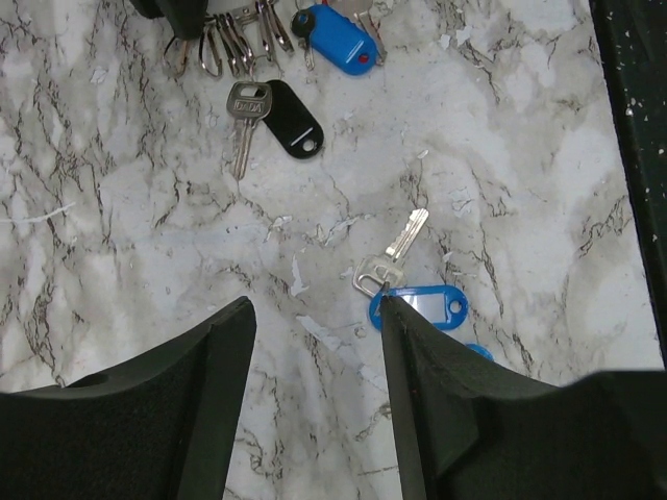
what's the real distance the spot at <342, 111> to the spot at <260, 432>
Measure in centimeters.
16.7 cm
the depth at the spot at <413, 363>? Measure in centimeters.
9.4 cm
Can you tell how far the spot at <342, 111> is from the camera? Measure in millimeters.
217 mm
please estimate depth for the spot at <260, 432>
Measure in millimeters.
194 mm
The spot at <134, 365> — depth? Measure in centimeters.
8.5 cm
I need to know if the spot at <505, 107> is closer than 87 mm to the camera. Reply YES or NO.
NO
